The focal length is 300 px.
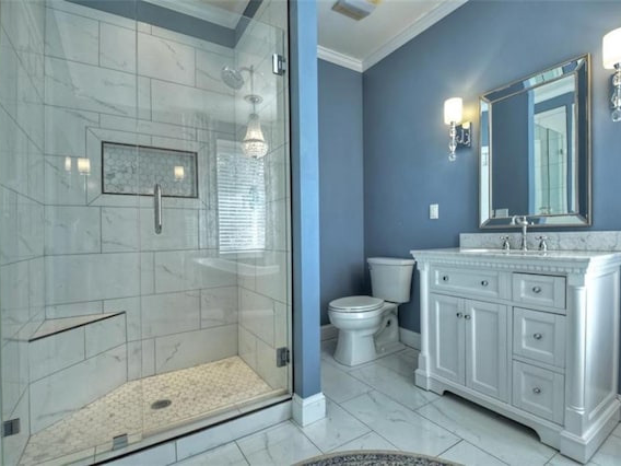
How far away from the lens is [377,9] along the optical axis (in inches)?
87.7

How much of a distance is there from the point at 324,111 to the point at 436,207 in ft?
4.32

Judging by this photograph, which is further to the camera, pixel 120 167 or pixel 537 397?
pixel 120 167

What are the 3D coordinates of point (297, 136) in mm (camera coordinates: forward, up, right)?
(1568, 503, -65)

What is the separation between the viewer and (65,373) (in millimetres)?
1569

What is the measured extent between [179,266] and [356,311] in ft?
4.18

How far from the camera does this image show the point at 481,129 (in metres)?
1.99

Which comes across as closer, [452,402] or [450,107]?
[452,402]

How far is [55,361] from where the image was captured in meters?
1.52

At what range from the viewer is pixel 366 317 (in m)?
2.12

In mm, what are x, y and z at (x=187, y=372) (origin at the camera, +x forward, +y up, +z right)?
(2049, -938, -828)

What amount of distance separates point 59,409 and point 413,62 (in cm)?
321

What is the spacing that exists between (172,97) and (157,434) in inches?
78.7

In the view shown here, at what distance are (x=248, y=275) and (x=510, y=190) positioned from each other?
178 cm

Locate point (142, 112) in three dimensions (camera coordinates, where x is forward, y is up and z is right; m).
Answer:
(2.03, 0.80, -1.12)

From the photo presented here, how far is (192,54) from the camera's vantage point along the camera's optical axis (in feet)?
7.13

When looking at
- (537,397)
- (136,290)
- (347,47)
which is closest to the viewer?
(537,397)

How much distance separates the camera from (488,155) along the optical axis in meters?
1.97

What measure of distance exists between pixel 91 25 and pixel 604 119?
9.60 ft

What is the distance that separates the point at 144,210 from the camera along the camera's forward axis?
1.98m

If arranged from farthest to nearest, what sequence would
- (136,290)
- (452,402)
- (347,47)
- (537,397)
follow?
1. (347,47)
2. (136,290)
3. (452,402)
4. (537,397)

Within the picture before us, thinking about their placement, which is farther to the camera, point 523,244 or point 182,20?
point 182,20

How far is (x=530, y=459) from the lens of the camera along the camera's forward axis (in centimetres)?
123
